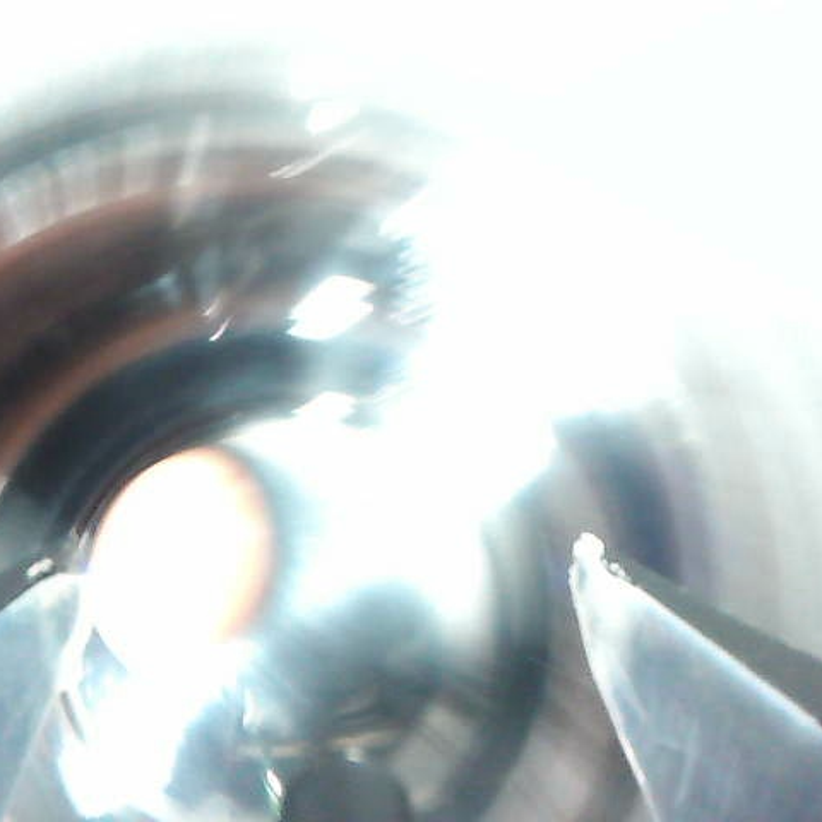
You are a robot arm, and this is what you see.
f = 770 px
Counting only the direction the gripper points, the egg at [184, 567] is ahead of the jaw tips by 105 millimetres.
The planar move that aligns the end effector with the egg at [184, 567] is 49 millimetres left and 70 millimetres down.
